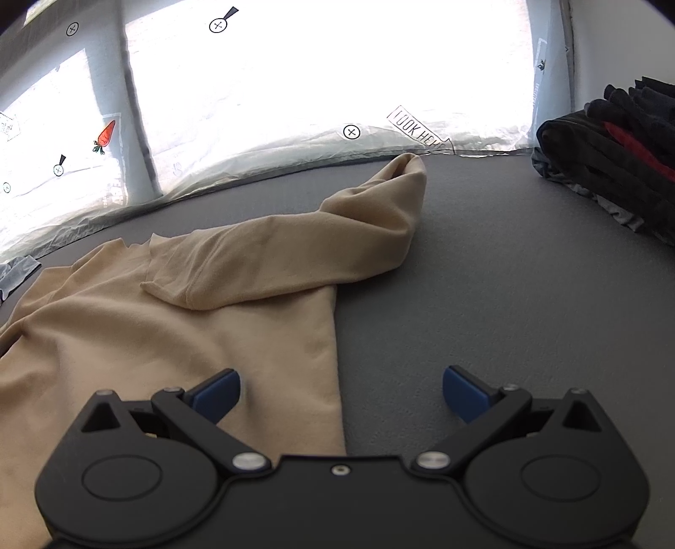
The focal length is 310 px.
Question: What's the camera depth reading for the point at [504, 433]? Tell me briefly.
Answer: That's 2.6 inches.

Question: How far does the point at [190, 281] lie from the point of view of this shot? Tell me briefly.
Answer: The depth is 8.6 inches.

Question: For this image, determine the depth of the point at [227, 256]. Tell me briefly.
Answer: 8.5 inches.

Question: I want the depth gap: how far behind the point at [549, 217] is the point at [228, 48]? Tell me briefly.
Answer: by 2.2 inches

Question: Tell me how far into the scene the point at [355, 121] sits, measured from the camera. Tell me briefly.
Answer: Roughly 19.5 inches.

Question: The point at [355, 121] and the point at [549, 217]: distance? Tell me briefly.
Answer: roughly 14.4 inches

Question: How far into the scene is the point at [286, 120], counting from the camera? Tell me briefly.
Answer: Roughly 18.3 inches from the viewpoint.

